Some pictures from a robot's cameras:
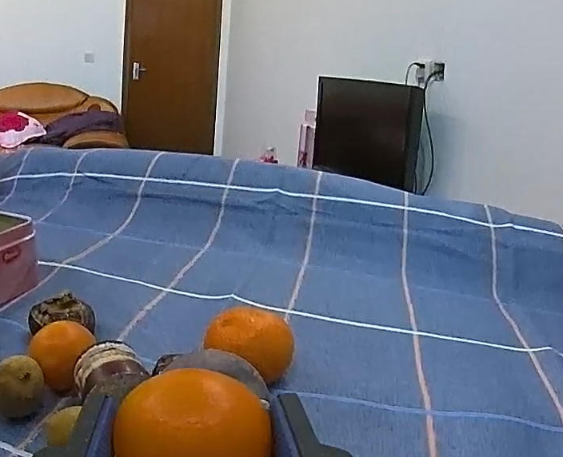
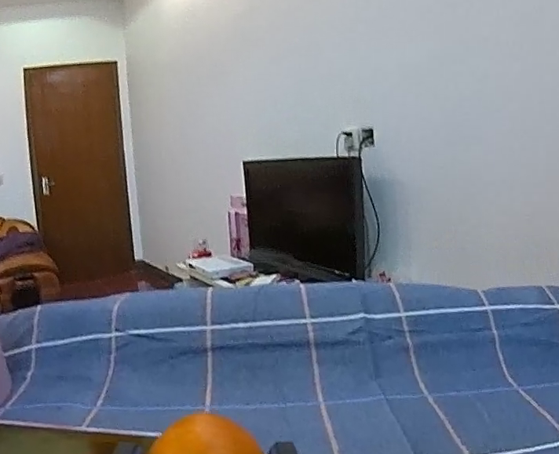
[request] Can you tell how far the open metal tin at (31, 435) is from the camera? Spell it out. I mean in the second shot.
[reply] Twenty-three centimetres
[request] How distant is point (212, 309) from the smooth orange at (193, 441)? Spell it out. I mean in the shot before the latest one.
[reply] Twenty-three centimetres
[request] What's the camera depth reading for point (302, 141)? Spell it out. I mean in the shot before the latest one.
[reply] Two hundred fifty-four centimetres
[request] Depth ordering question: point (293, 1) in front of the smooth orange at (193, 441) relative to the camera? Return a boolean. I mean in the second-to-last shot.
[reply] False
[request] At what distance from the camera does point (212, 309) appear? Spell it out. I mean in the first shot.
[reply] Thirty-two centimetres
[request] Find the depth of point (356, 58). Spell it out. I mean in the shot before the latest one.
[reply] Two hundred twenty-five centimetres
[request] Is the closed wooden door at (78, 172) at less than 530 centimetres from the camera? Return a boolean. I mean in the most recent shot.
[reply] True
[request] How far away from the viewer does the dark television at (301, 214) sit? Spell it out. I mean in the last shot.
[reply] One hundred ninety-four centimetres
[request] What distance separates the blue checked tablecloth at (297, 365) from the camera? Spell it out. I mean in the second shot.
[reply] Thirty-nine centimetres
